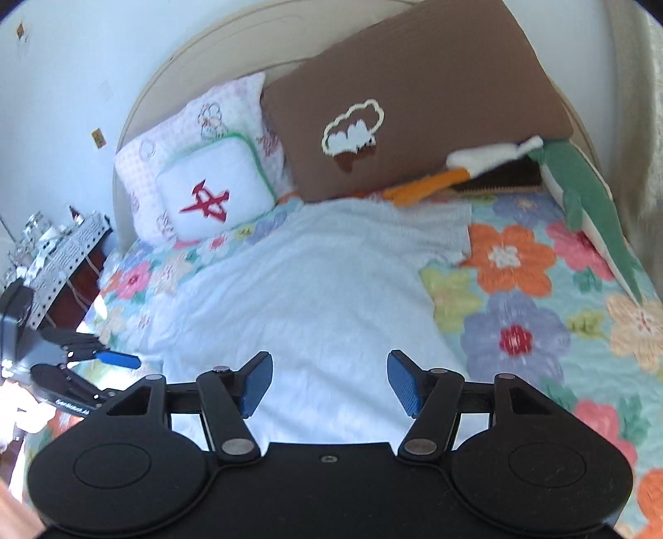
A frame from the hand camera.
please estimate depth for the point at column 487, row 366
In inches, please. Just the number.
13.8
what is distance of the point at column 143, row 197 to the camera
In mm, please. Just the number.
847
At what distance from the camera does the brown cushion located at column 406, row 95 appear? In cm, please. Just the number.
49.3
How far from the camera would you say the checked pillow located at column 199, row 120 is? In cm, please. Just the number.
69.1
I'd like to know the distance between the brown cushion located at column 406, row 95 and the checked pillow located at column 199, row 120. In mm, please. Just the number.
543
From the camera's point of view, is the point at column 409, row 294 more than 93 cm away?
No.
